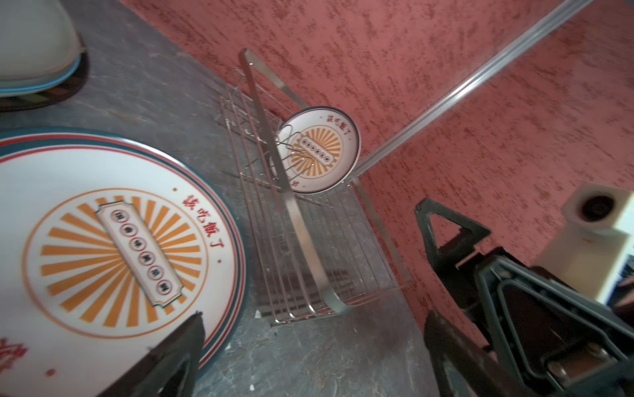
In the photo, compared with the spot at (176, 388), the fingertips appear higher.
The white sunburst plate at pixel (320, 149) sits 359mm from the gripper's fingertips.
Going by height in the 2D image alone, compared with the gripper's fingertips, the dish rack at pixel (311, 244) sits higher.
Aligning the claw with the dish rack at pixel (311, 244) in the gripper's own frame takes 1mm left and 45mm down.
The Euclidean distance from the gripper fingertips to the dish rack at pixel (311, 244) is 119mm.
